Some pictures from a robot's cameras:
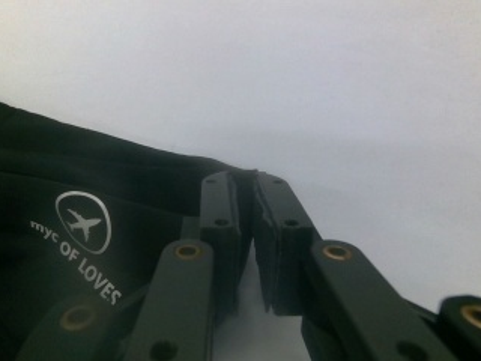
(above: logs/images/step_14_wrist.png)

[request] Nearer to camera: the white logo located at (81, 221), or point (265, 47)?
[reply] The white logo located at (81, 221).
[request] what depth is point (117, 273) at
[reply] Roughly 10.0 centimetres.
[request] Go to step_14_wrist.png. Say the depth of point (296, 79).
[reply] Roughly 18.3 centimetres.
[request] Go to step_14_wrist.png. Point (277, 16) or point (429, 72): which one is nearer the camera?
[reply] Point (429, 72).
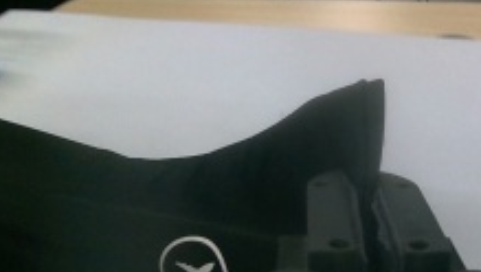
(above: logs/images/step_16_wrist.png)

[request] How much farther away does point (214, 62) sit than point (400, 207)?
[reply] Roughly 29.1 centimetres.
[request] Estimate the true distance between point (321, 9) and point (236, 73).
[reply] Roughly 14.9 centimetres.
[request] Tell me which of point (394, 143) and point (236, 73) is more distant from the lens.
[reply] Point (236, 73).
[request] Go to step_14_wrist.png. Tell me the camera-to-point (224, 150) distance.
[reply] Roughly 15.3 centimetres.
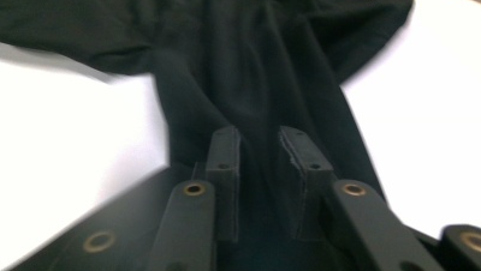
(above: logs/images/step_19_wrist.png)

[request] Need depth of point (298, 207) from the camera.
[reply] Roughly 7.9 centimetres.
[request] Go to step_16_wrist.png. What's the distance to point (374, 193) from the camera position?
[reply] Roughly 10.1 centimetres.
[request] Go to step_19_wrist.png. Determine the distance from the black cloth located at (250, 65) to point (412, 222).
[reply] Roughly 13.7 centimetres.
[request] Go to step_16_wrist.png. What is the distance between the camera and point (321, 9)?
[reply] Roughly 45.7 centimetres.
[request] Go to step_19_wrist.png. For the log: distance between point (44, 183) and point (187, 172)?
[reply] Roughly 7.9 centimetres.
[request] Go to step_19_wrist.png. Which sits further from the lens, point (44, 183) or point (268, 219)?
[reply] Point (44, 183).
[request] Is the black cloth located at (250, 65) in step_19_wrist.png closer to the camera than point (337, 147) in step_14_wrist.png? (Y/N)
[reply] N.
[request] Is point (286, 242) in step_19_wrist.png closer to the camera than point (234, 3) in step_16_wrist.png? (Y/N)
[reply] Y.
